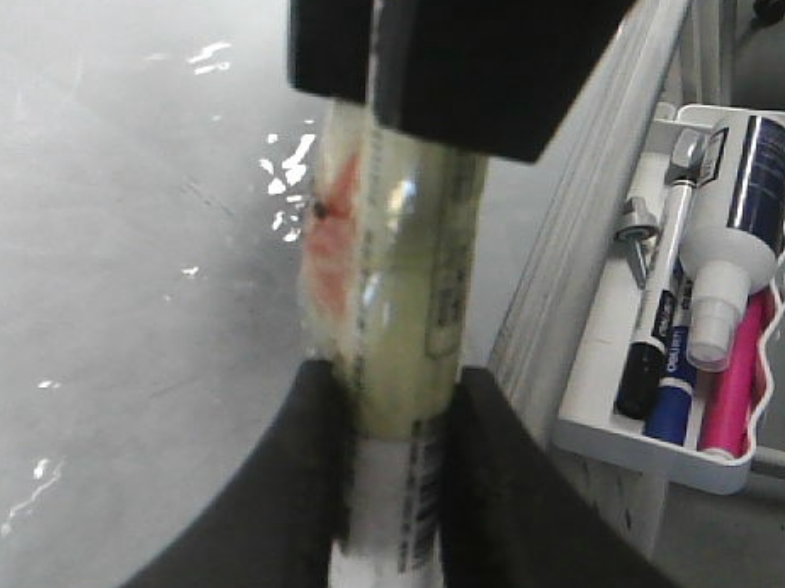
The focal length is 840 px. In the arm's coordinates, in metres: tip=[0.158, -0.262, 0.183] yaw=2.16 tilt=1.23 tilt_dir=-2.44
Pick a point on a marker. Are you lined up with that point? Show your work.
Marker: pixel (644, 367)
Going straight down, the gripper lands at: (395, 428)
Offset right in the picture ≈ 0.051 m
Offset up in the picture ≈ 0.164 m
Picture right, in the arm's axes = (cos(yaw), sin(yaw)) = (cos(2.16), sin(2.16)) = (-0.556, 0.831)
Picture up, in the arm's axes = (-sin(yaw), cos(yaw)) = (-0.831, -0.556)
Move = offset right × picture right + offset up × picture up = 0.051 × (-0.556, 0.831) + 0.164 × (-0.831, -0.556) = (-0.165, -0.049) m
Goal = tip + move = (0.158, -0.262) + (-0.165, -0.049) = (-0.007, -0.311) m
Distance to move = √((-0.165)² + (-0.049)²) = 0.172 m
Lined up (within 0.02 m)? 0.172 ≥ 0.02, so no
